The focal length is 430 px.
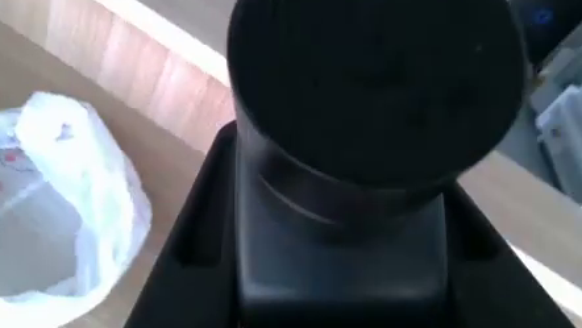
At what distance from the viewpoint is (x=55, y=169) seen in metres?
0.53

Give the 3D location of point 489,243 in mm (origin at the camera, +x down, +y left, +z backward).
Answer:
(16, -41, -89)

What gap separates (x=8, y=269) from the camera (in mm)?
448

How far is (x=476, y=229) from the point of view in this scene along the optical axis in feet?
0.30

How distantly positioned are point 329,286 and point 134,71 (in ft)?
2.16

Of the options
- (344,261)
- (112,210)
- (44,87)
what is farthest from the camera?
(44,87)

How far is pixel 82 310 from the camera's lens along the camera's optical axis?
0.41 m

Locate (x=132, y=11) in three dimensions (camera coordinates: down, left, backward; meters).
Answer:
(-0.151, 0.157, -0.415)

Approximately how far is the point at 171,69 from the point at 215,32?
228 millimetres

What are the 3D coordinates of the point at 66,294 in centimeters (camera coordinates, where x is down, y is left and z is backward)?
(13.0, 22.3, -42.0)

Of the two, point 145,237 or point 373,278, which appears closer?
point 373,278

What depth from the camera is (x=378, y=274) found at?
0.07m

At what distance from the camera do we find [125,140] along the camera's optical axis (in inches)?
25.83

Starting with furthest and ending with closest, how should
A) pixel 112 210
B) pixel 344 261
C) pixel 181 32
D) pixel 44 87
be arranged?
pixel 44 87 > pixel 112 210 > pixel 181 32 > pixel 344 261

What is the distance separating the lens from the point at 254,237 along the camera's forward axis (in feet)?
0.25

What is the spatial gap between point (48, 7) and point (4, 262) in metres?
0.42

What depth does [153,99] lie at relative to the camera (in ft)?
2.21

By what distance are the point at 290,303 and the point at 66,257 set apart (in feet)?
1.58

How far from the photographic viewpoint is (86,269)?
17.64 inches

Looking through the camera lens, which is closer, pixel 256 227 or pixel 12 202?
pixel 256 227

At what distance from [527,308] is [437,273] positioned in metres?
0.02

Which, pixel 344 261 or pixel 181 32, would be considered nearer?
pixel 344 261

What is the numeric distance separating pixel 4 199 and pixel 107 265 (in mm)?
171
